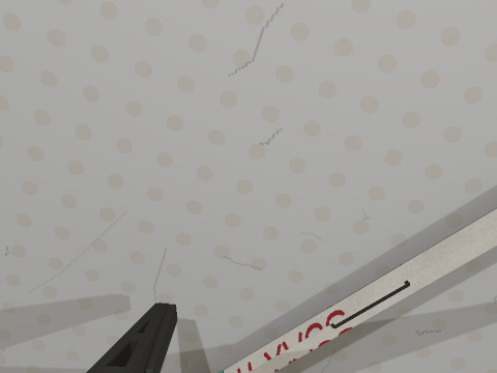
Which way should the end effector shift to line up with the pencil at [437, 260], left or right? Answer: Right
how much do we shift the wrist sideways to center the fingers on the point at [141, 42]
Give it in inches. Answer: 1.9 inches to the left
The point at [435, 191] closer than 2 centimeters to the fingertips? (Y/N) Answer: N
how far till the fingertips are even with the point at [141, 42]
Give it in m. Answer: 0.008 meters
